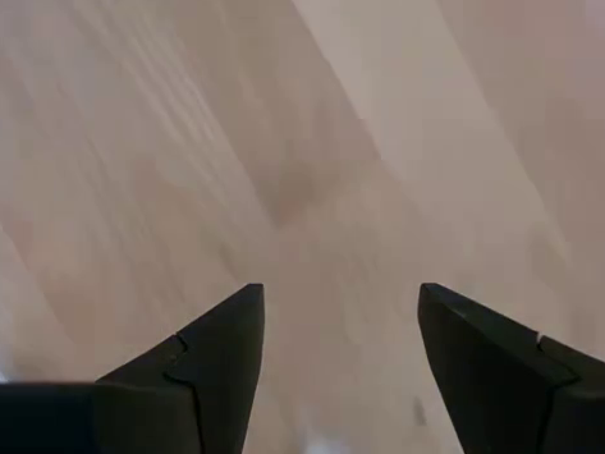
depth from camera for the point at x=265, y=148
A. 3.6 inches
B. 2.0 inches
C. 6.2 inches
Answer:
C
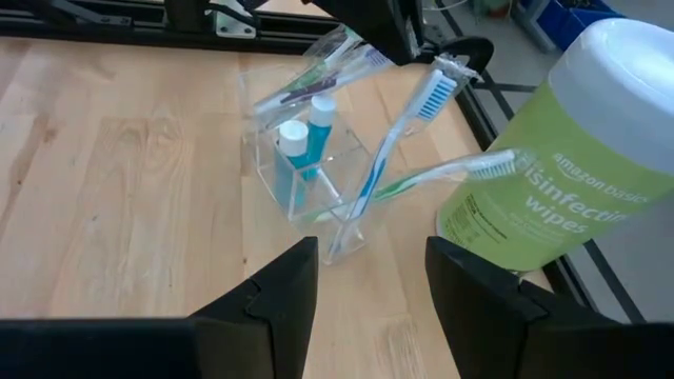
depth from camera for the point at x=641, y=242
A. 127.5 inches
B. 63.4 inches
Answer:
B
